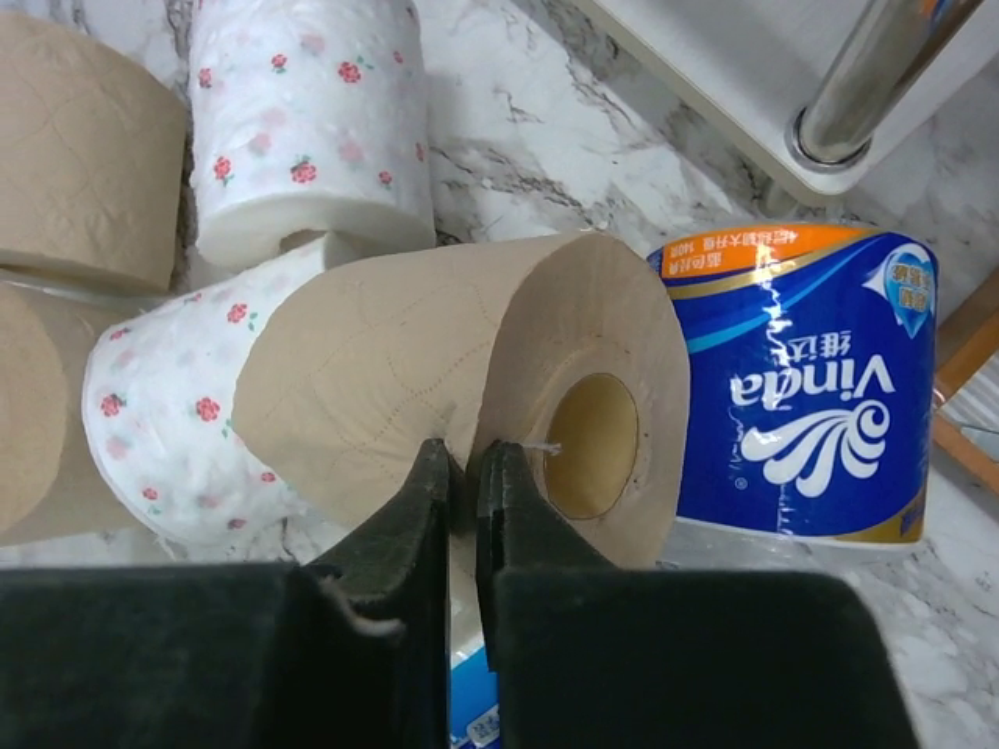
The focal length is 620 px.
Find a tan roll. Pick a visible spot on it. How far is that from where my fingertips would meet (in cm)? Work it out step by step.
Where the fingertips would meet: pixel (474, 452), depth ≈ 14.9 cm
Tan roll: pixel (536, 342), depth ≈ 15.2 cm
Ahead = object depth - fingertip depth = 15.2 - 14.9 = 0.3 cm
Right of the fingertips ≈ 1.5 cm
Down from the fingertips ≈ -2.7 cm
Distance = sqrt(ahead^2 + right^2 + down^2) = sqrt(0.3^2 + 1.5^2 + (-2.7)^2) = 3.1 cm
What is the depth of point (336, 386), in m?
0.170
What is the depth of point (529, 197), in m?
0.322
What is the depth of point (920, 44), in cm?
16.4
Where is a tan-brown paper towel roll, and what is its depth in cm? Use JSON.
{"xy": [91, 128], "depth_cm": 28.2}
